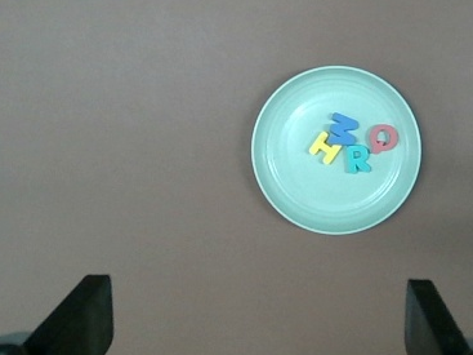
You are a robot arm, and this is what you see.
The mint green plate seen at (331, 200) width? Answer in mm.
200 millimeters.

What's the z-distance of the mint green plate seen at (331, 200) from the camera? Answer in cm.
61.3 centimeters.

